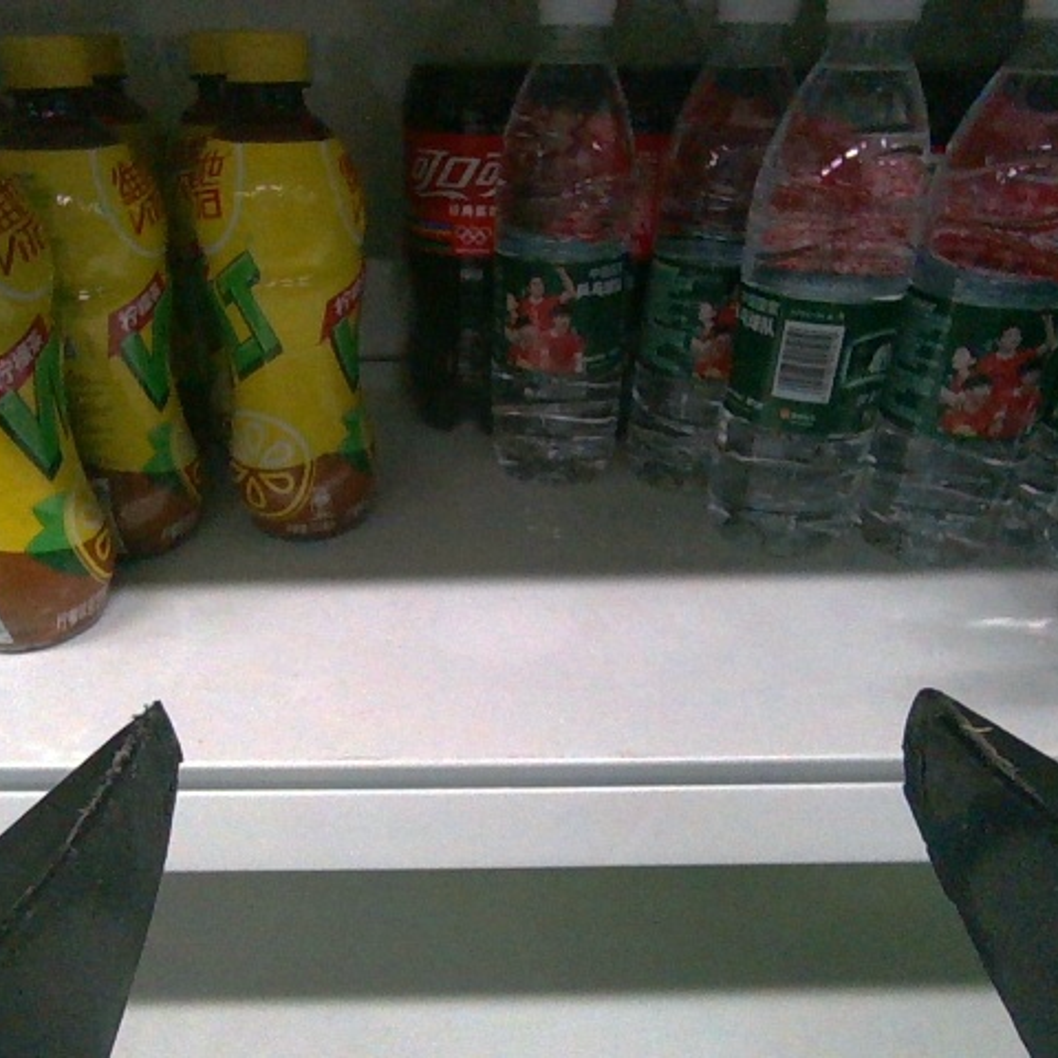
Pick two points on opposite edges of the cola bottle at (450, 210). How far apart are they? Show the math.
Actual size: about 18.7 cm
Opposite edges: (427, 422), (467, 63)
Size in the image = sqrt((467 - 427)^2 + (422 - 63)^2) = 361 px
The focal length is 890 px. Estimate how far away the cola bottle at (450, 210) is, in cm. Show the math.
Depth = focal length * actual size / size in the image = 890 * 18.7 / 361 = 46.1 cm
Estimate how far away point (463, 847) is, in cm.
29.0
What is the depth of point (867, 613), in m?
0.36
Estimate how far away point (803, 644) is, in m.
0.34
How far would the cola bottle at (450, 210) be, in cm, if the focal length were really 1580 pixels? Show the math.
Depth = focal length * actual size / size in the image = 1580 * 18.7 / 361 = 81.8 cm
